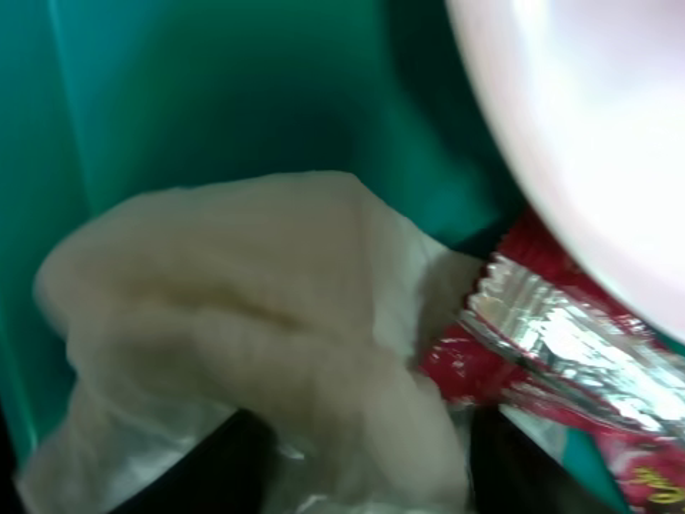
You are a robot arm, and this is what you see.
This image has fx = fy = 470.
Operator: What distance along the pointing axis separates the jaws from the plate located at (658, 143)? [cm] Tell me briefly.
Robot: Still 0.8cm.
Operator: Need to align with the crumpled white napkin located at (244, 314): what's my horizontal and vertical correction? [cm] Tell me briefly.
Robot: Just 2.2cm left and 2.6cm up.
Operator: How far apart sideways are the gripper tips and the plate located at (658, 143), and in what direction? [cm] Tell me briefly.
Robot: About 4.9cm right.
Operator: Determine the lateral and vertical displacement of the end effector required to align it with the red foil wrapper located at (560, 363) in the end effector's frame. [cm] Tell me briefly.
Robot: 3.4cm right and 1.9cm up, roughly.
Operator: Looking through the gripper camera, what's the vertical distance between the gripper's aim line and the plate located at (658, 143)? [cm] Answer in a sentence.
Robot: I'd say 5.5cm up.
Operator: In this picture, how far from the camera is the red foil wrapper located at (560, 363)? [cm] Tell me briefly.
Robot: 8.3cm or so.
